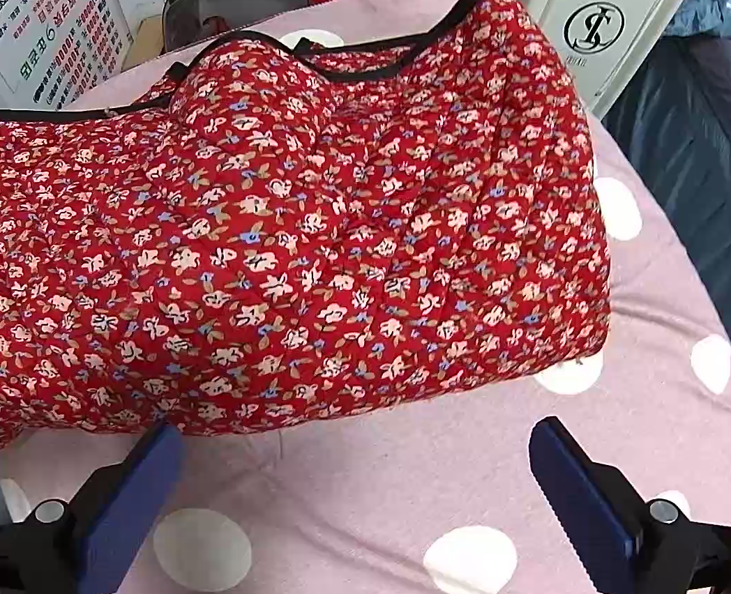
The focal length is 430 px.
Find the distance between pixel (79, 404) and the camera. Use inches. Answer in a sentence.

The estimated depth of pixel (79, 404) from the camera is 7.2 inches.

Is distance camera to pixel (51, 221) smaller than 13 inches? Answer yes or no.

Yes

Where along the depth axis is pixel (336, 544), counting from the camera? Use inches. Answer in a sentence.

From the lens, pixel (336, 544) is about 9.6 inches away.

Distance of pixel (339, 366) from camera < 4.4 inches? Answer yes or no.

No

Please determine whether pixel (576, 392) is closer to the camera than pixel (366, 116). Answer yes or no.

No

What's the 3D distance pixel (531, 504) to pixel (79, 404)? Use inches. Answer in a sentence.

Pixel (531, 504) and pixel (79, 404) sit about 11.7 inches from each other.

